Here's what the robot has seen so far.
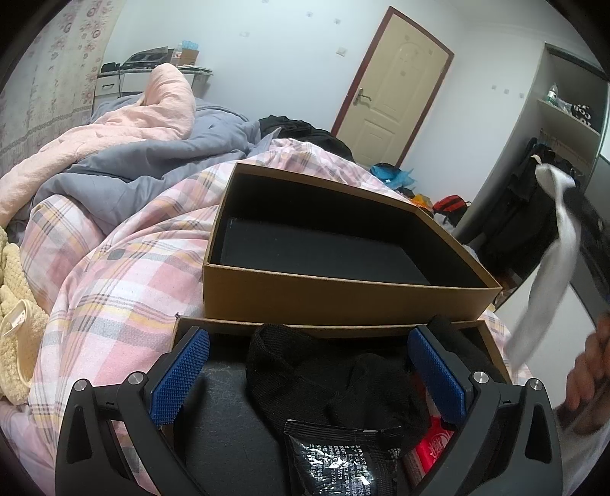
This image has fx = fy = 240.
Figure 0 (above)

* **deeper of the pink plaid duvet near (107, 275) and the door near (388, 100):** door
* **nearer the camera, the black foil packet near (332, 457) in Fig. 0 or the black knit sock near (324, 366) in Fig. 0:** black foil packet
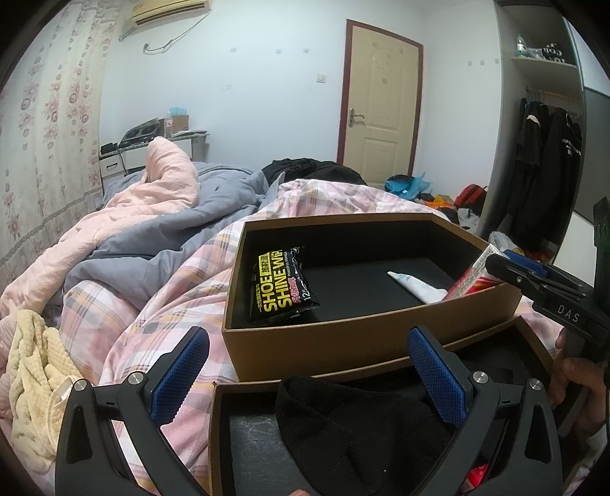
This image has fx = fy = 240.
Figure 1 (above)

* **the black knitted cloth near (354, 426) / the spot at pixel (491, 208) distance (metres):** 1.220
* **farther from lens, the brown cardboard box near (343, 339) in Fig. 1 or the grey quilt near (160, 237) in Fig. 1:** grey quilt
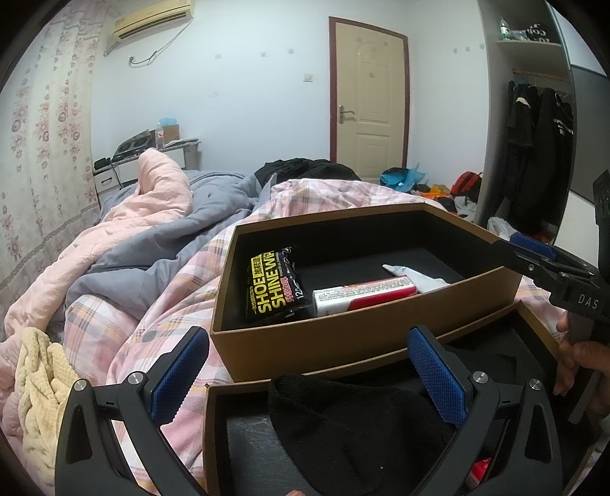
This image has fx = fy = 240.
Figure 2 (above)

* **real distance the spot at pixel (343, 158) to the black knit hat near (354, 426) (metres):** 2.055
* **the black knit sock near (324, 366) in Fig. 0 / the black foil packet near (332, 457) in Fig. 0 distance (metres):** 0.057
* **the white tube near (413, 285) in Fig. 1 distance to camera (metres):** 0.263
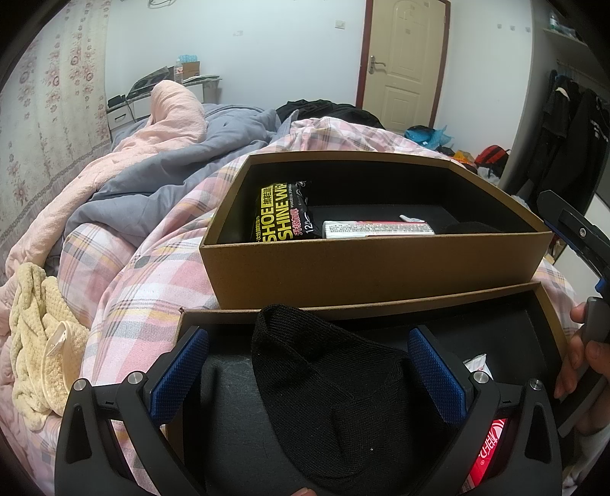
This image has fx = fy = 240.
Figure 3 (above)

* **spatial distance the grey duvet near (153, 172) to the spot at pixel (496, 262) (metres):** 0.388
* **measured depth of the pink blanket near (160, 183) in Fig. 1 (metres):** 0.368
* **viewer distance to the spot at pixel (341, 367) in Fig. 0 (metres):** 0.131
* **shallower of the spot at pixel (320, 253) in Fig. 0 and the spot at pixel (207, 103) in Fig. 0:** spot at pixel (320, 253) in Fig. 0
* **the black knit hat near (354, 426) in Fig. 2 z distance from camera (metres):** 0.112
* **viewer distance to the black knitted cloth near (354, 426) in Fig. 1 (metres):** 0.114
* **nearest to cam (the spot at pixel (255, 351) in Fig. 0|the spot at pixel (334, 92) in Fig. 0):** spot at pixel (255, 351) in Fig. 0
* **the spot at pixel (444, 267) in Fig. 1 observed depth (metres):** 0.305
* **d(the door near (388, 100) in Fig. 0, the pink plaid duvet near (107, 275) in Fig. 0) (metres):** 2.214
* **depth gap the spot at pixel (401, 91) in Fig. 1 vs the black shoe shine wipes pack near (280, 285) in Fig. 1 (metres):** 1.385
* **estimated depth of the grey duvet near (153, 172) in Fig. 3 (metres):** 0.254
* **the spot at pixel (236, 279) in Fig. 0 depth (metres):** 0.112
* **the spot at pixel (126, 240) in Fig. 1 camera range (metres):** 0.251
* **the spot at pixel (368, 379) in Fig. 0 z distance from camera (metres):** 0.125
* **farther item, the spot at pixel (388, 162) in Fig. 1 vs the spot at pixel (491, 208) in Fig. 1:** spot at pixel (388, 162) in Fig. 1
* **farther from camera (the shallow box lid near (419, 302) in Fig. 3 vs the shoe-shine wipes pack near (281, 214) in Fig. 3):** shoe-shine wipes pack
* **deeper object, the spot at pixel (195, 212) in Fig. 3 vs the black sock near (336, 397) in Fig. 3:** spot at pixel (195, 212) in Fig. 3
